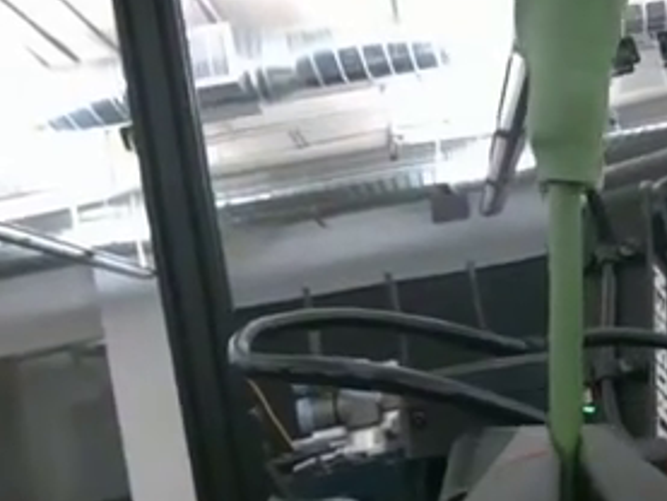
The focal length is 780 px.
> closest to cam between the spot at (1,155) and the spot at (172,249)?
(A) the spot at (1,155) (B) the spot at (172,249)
B
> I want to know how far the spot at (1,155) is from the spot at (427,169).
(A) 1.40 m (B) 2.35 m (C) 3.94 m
B
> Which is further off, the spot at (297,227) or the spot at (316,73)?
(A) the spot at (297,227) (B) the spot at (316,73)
A
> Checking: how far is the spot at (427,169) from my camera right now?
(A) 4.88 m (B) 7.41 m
A
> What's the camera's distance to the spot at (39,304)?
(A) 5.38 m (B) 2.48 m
A
